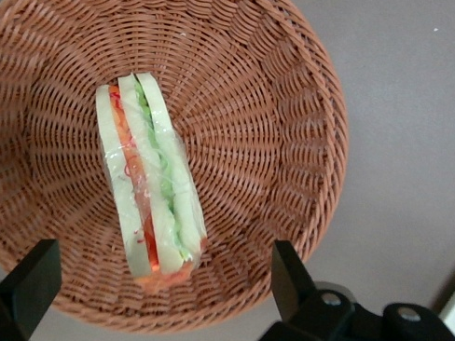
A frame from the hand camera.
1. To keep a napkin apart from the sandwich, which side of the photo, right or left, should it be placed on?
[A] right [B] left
[A] right
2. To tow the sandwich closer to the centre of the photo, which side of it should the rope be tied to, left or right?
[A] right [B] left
[A] right
